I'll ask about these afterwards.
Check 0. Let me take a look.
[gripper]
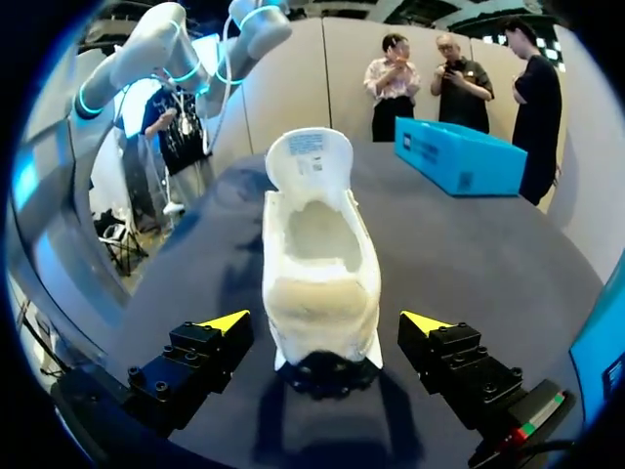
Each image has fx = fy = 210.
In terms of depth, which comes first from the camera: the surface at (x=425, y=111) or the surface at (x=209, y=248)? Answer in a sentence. It's the surface at (x=209, y=248).
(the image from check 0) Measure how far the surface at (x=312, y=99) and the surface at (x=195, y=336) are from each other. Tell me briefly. Straight line: 194.4 centimetres.
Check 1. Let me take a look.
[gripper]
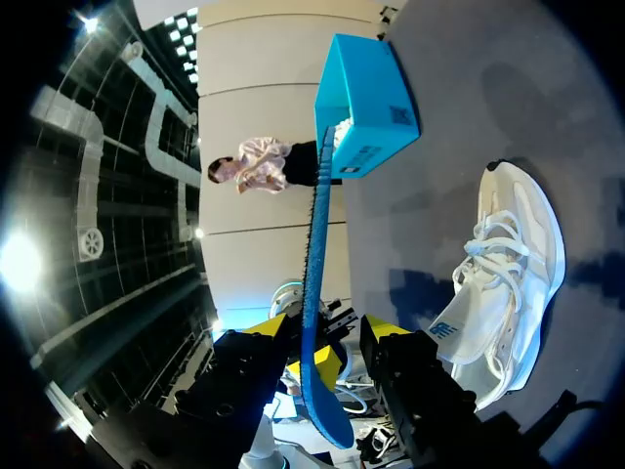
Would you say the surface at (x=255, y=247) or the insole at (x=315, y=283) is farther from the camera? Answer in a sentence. The more distant is the surface at (x=255, y=247).
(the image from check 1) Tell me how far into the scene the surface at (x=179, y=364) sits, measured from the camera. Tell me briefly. 376.1 centimetres from the camera.
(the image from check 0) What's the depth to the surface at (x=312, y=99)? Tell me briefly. About 151.4 centimetres from the camera.
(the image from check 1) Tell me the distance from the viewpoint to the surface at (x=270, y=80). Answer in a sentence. That's 148.8 centimetres.
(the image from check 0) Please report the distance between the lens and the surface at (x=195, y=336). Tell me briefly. 6.6 centimetres, roughly.
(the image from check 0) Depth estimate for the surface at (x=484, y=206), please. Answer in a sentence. It's about 35.8 centimetres away.
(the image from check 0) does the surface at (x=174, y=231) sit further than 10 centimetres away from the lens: Yes.
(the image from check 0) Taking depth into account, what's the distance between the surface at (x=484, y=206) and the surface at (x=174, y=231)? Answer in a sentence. It's about 70.3 centimetres.
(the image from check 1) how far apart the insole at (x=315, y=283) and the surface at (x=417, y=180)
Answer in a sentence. My estimate is 37.0 centimetres.
